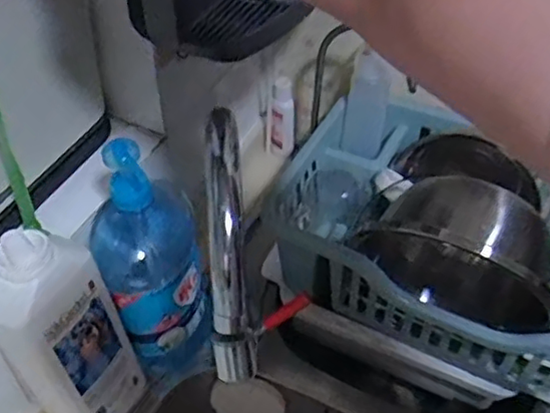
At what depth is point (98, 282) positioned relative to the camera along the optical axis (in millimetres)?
532

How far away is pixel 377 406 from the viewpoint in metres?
0.675

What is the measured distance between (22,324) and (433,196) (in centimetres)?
37.6

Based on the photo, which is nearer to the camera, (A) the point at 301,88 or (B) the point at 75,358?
(B) the point at 75,358

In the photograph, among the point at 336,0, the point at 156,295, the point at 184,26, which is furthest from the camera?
the point at 156,295

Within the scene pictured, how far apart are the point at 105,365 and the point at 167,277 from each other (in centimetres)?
9.8

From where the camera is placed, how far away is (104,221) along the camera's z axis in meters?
0.580

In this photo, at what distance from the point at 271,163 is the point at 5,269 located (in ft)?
1.698

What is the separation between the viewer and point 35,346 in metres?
0.489

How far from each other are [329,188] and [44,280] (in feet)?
1.261

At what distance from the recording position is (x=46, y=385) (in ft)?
1.787

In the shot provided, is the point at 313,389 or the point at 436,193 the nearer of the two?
the point at 436,193

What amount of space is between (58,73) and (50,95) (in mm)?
22

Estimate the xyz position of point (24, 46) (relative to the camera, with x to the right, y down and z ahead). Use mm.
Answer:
(-213, -136, 522)

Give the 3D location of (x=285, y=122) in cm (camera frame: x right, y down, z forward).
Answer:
(1.4, -11.7, 88.5)

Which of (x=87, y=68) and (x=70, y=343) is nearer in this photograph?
(x=70, y=343)

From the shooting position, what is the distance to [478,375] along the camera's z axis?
26.96 inches

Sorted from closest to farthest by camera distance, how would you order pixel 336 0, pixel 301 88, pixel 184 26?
pixel 336 0 → pixel 184 26 → pixel 301 88

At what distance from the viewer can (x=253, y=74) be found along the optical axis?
86.3 centimetres

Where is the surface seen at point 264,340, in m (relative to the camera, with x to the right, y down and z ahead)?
(-0.012, 0.149, 0.700)

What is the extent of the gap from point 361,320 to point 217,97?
0.387 meters

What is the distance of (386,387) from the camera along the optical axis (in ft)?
2.670

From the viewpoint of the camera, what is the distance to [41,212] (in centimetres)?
60.3
